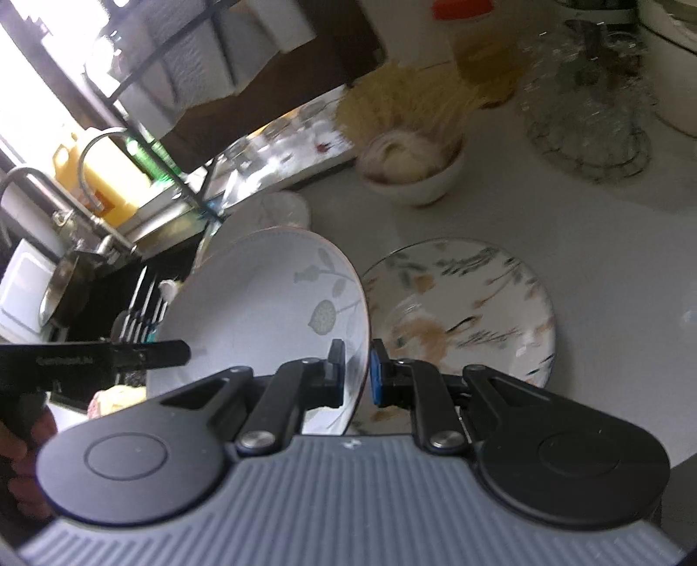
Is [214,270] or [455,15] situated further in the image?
[455,15]

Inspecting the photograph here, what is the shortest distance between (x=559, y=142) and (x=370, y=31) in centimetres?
29.1

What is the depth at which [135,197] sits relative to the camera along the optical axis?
69.5cm

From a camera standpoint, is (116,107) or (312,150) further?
(312,150)

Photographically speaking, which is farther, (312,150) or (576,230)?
(312,150)

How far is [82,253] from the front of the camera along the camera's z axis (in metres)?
0.574

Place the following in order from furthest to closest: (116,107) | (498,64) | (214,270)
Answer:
(498,64) → (116,107) → (214,270)

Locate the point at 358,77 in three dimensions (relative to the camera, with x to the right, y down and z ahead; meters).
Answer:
(0.009, -0.272, 0.408)

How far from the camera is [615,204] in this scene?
9.78 inches

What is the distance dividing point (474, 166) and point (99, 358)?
40.0cm

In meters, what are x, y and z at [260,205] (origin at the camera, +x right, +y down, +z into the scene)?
(-0.133, -0.090, 0.450)

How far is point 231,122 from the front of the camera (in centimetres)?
44.6

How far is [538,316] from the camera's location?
21.2cm

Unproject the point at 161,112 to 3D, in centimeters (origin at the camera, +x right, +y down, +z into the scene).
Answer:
(-26.0, -21.1, 34.9)

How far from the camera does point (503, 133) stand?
368mm

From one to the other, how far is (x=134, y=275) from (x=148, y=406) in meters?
0.742

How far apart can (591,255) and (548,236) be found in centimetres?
4.8

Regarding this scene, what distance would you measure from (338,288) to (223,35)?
1.141 ft

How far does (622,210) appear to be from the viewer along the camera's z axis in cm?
24.1

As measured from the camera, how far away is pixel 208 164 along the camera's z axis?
0.511 m

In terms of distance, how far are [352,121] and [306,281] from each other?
222mm

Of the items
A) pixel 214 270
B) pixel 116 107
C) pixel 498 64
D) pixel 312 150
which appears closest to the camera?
pixel 214 270

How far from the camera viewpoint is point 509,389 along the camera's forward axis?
0.075m
